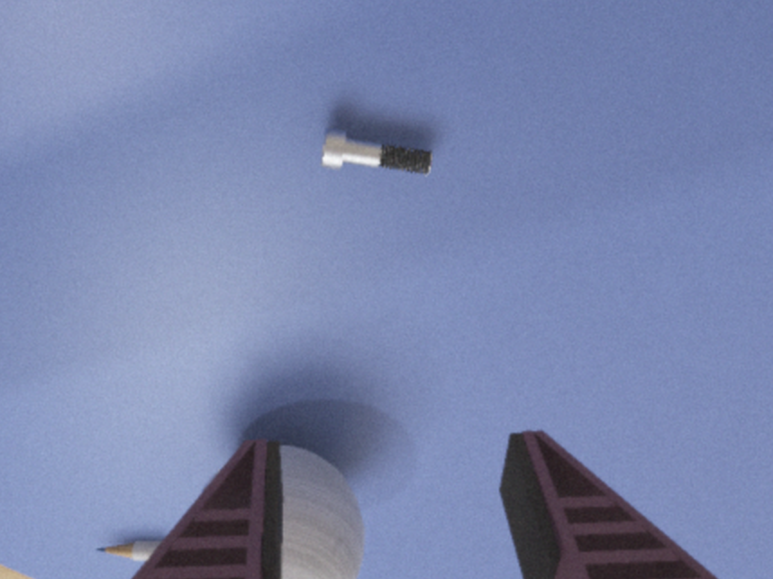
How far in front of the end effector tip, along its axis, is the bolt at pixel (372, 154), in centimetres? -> 11.9 centimeters.
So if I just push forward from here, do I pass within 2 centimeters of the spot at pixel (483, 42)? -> Nope.
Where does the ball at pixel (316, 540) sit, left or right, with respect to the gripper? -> Left.
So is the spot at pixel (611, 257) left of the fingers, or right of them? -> Right.
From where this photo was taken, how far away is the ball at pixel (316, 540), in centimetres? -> 24.9 centimeters.
